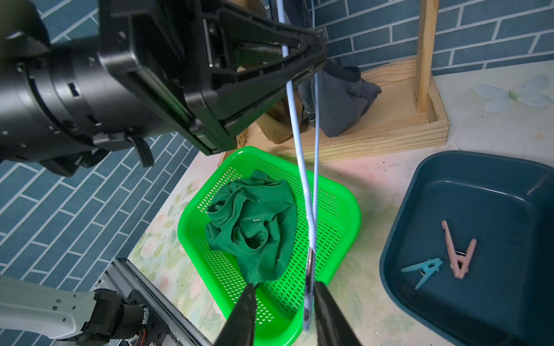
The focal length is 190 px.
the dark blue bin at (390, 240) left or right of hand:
right
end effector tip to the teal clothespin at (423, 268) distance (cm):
30
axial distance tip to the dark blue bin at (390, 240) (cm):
15
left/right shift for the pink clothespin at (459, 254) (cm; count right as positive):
26
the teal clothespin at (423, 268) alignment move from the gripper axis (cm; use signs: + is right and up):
(21, -15)
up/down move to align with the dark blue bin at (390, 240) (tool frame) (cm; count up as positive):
-11
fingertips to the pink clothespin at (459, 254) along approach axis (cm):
15
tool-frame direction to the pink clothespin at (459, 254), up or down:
down
